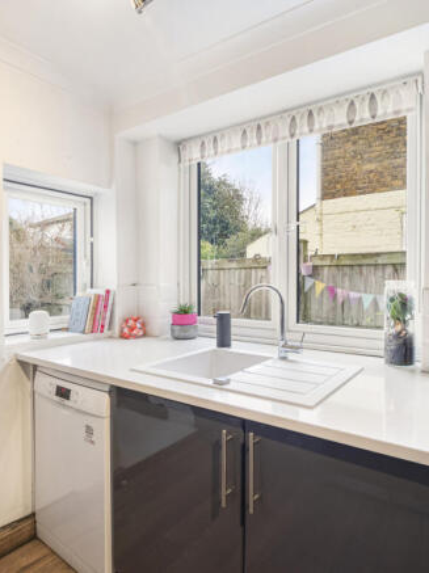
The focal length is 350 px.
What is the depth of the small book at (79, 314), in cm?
216.1
